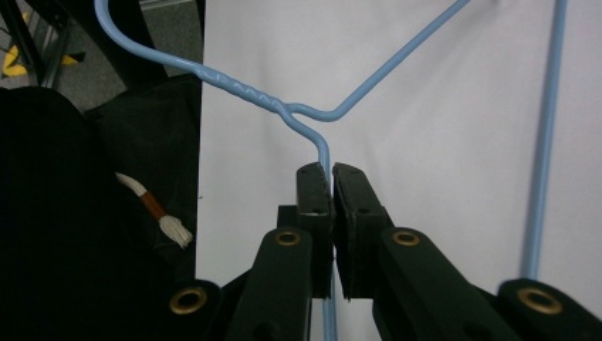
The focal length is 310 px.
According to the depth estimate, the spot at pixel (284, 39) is 18.7 cm from the camera.
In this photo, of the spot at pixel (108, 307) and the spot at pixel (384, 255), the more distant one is the spot at pixel (108, 307).
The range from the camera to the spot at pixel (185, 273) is 21.5 cm.
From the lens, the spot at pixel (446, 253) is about 13.1 cm away.
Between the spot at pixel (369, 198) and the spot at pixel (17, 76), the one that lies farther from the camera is the spot at pixel (17, 76).
